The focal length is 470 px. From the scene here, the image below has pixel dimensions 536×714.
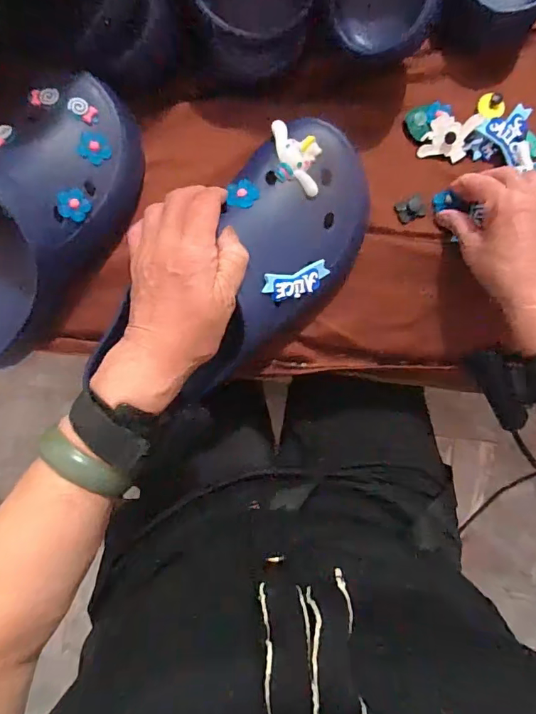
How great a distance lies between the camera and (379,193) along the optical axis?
1.398 feet

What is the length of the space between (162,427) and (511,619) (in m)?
0.918

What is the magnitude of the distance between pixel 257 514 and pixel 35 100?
1.200 feet

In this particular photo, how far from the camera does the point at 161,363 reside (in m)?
0.301

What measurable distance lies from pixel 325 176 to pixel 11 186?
236 millimetres

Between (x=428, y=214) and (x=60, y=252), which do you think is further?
(x=428, y=214)

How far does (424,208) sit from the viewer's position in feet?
1.383

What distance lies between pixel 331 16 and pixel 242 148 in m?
0.122

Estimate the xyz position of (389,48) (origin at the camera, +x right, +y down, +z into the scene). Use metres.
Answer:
(0.096, -0.243, 0.358)

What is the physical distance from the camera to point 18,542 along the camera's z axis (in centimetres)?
29.4

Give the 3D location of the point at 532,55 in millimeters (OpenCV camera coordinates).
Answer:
(254, -290, 436)

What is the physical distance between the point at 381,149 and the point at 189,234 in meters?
0.226

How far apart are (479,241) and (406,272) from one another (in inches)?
2.75

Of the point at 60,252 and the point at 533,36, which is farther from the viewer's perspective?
the point at 533,36

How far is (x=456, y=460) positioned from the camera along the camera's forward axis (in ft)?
3.334

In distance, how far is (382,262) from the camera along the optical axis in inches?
16.88

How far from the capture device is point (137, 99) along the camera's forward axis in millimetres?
382

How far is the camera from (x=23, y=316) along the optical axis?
1.224 feet

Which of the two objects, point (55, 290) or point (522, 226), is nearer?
point (522, 226)

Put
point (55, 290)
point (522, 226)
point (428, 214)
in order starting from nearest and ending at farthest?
1. point (522, 226)
2. point (55, 290)
3. point (428, 214)

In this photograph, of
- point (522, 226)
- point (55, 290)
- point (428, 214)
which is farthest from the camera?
point (428, 214)

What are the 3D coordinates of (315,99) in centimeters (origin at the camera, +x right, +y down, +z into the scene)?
(4.0, -22.0, 39.0)

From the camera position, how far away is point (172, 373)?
0.302m
